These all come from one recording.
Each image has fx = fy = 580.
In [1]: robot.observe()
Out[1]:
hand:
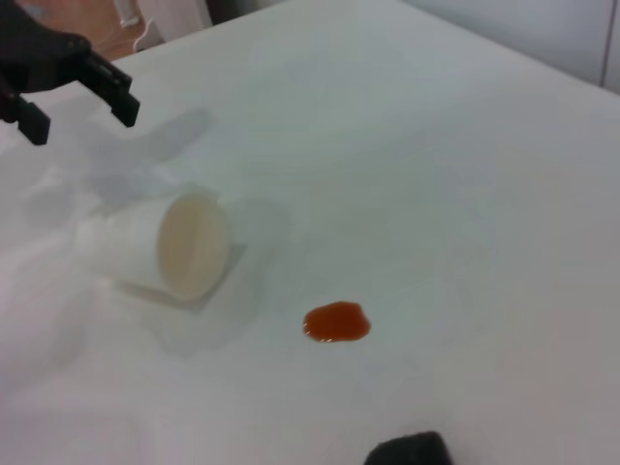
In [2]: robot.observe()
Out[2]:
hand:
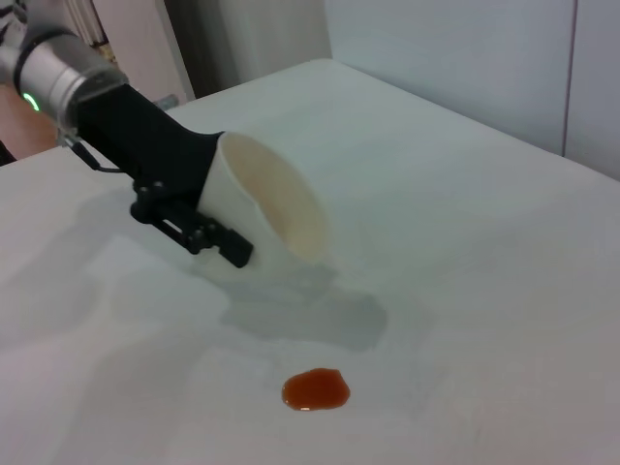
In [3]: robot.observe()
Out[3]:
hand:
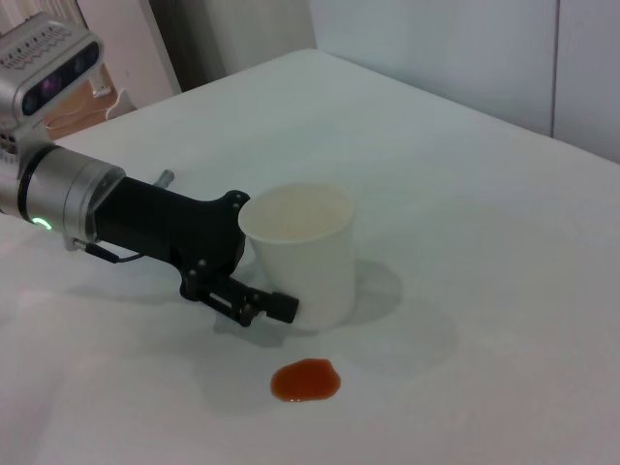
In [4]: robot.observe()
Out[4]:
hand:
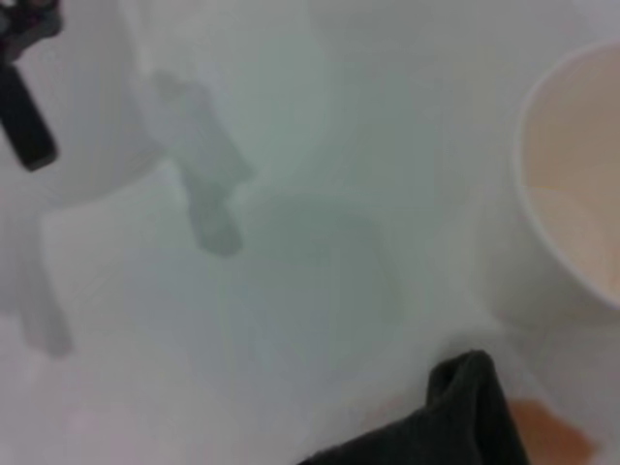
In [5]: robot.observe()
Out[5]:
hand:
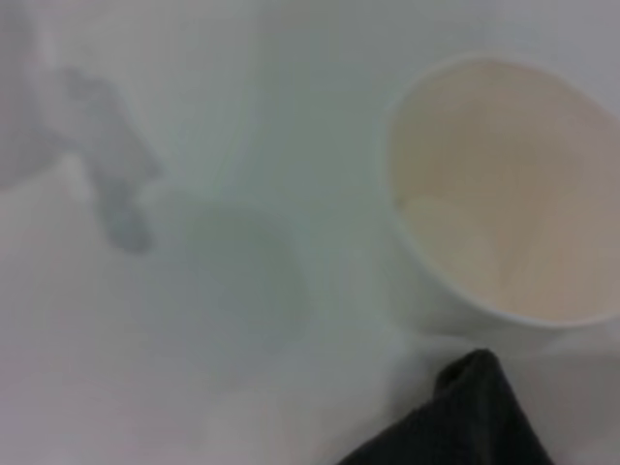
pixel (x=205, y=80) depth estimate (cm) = 24
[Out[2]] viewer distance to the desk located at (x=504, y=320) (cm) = 40
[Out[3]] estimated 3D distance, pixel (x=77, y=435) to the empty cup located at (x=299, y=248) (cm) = 18
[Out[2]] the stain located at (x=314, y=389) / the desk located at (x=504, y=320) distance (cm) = 14
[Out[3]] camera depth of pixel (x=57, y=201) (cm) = 36
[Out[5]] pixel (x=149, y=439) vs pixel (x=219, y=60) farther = pixel (x=219, y=60)
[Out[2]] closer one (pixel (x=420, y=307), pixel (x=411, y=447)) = pixel (x=411, y=447)
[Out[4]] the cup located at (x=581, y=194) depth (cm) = 23
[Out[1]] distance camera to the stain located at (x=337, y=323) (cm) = 37
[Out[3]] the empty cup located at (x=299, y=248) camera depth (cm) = 35
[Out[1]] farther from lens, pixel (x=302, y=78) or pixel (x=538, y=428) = pixel (x=302, y=78)
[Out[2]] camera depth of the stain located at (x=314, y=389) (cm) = 37
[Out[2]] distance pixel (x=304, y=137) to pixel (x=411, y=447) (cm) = 42
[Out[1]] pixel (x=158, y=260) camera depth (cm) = 37
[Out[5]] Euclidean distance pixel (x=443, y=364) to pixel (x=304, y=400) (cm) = 5
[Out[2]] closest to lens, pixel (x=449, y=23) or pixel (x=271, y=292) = pixel (x=271, y=292)
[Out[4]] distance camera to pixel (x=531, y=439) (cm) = 21
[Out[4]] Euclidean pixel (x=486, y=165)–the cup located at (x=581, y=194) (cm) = 4
